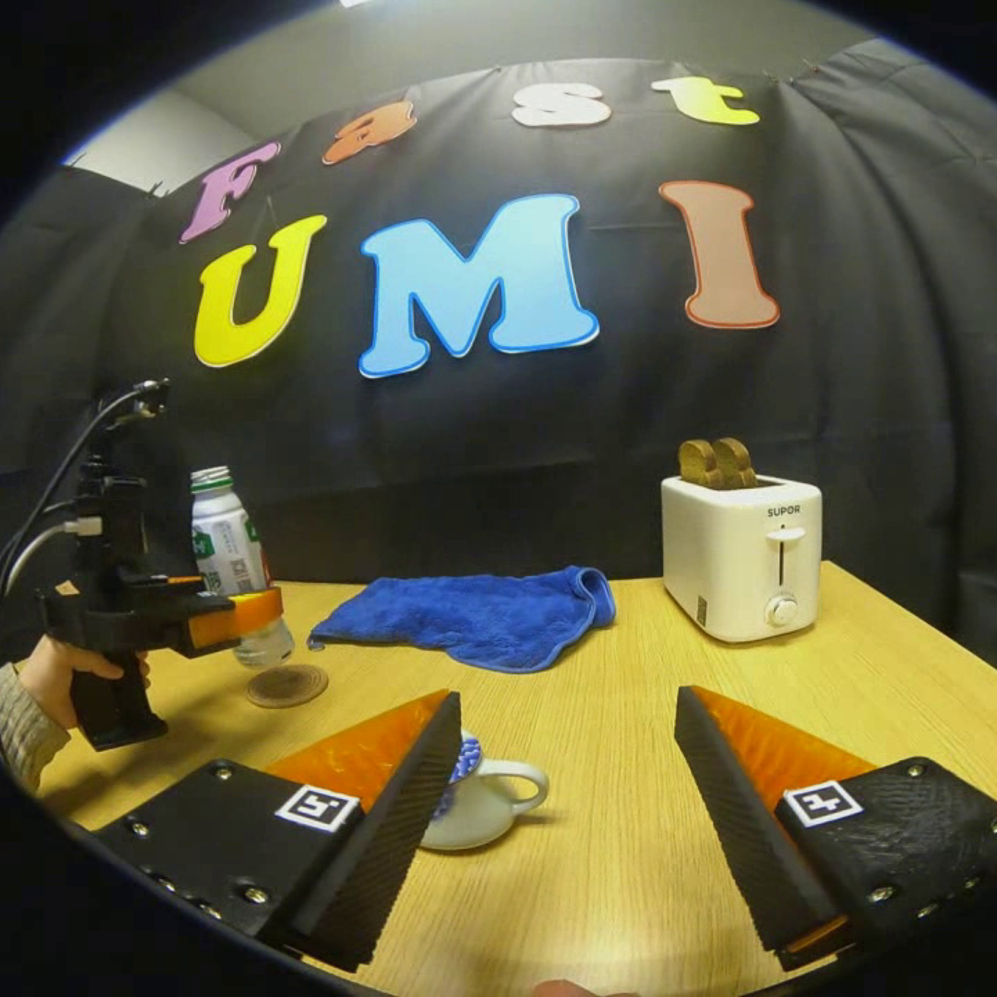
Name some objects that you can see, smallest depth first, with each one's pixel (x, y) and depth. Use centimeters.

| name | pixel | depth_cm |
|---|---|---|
| round brown coaster | [280, 686] | 34.7 |
| white toaster | [744, 565] | 37.9 |
| blue towel | [490, 622] | 48.1 |
| colorful letter sign | [729, 294] | 57.9 |
| colorful letter sign | [522, 255] | 59.2 |
| colorful letter sign | [219, 341] | 62.3 |

